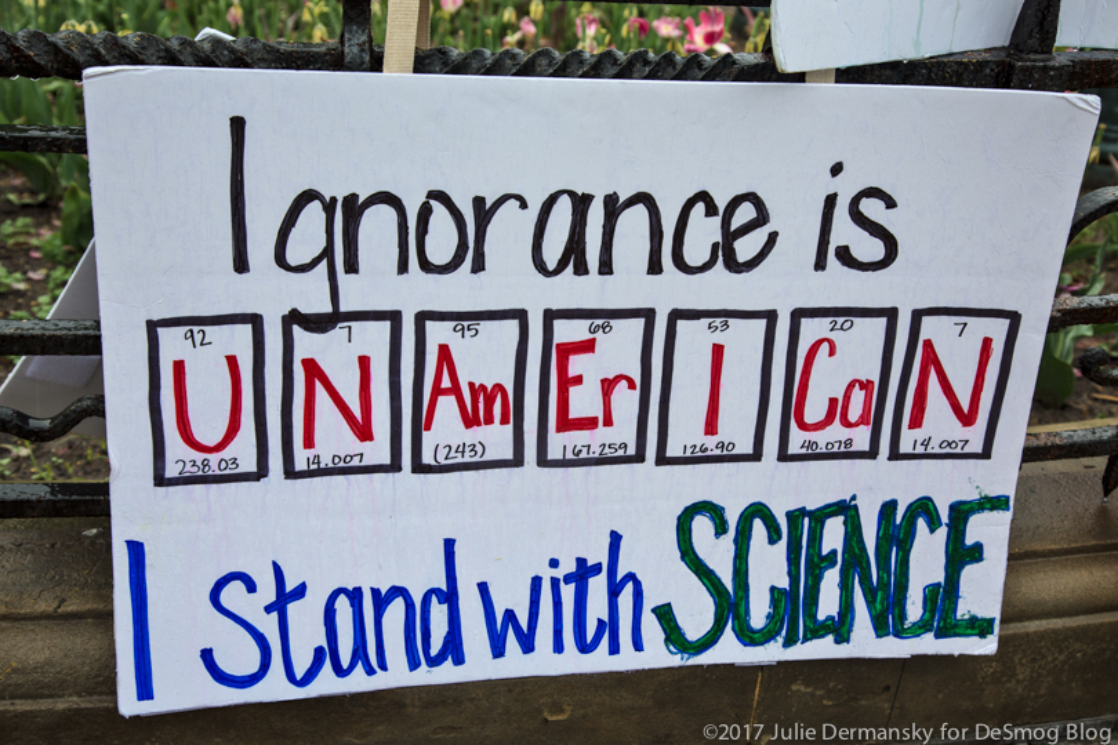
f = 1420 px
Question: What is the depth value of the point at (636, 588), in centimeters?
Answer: 123.6 centimeters

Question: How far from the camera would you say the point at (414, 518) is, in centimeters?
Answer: 118.1 centimeters

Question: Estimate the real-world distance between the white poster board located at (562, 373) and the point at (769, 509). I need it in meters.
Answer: 0.228 meters

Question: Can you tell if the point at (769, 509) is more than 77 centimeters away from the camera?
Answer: Yep

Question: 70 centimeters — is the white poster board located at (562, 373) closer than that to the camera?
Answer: Nope

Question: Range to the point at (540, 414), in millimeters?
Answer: 1176 millimeters

